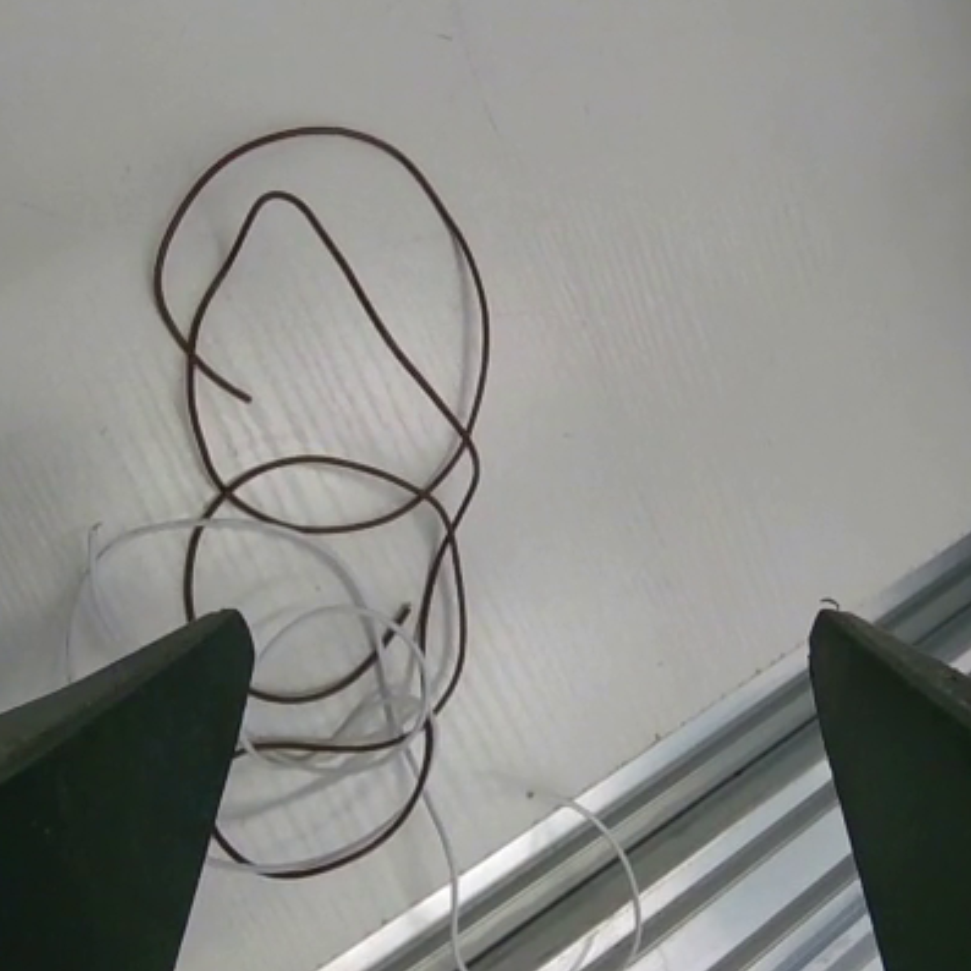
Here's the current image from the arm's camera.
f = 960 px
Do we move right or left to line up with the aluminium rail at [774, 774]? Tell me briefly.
Should be right.
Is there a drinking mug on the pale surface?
No, there is no mug in view.
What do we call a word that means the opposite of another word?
A word with the opposite meaning is called an antonym.
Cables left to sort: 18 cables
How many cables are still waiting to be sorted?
18 cables
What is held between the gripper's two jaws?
Nothing
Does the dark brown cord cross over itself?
Yes, it does
